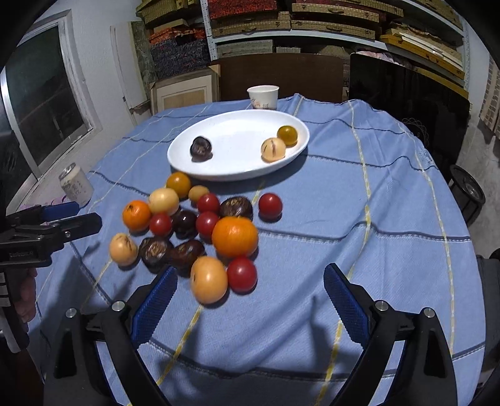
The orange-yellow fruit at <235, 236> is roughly 4.4 centimetres across.
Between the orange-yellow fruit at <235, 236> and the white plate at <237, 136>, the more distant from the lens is the white plate.
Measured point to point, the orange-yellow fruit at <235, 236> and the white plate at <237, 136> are 27.1 centimetres apart.
